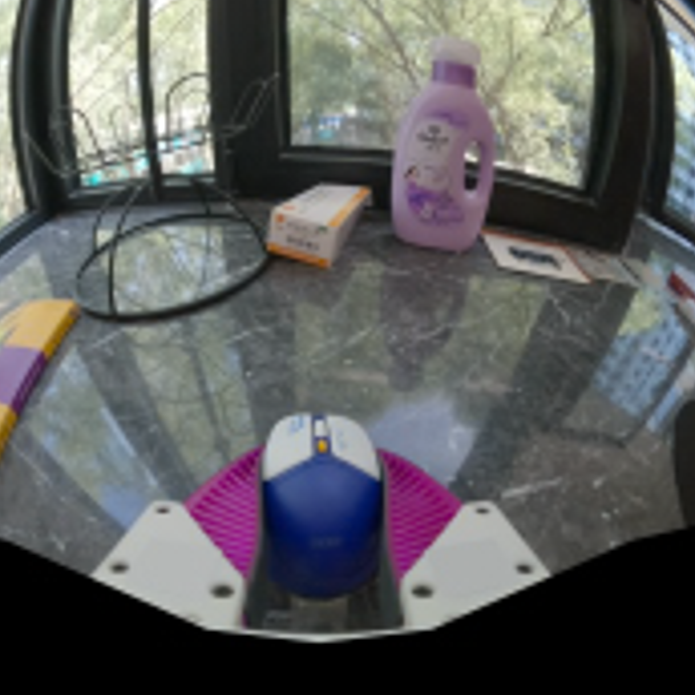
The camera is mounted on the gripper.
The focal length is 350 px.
Identify the one closer to the camera: point 139,478 or point 470,539. Return JSON.

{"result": "point 470,539"}

Depth of point 228,499 from the viewer in millimeters? Return JSON.

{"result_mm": 107}

What is the distance between the camera and point 426,288 in millimeters? Return JSON.

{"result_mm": 361}

